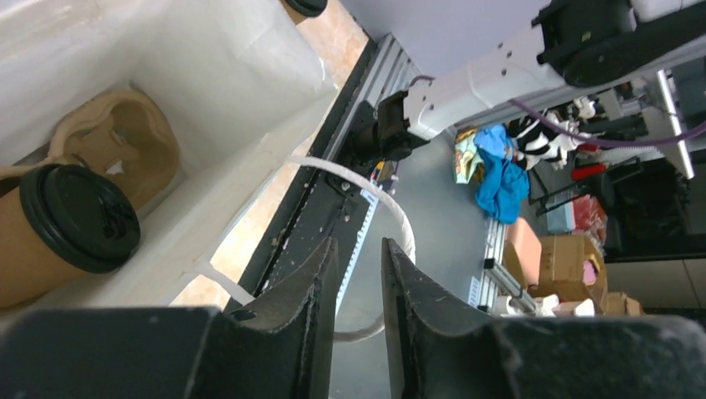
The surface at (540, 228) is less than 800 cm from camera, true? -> Yep
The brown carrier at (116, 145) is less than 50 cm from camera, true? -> Yep
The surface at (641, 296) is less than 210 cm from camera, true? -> Nope
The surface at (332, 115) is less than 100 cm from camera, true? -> Yep
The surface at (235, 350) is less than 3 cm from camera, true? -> Nope
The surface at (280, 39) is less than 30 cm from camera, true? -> Yep
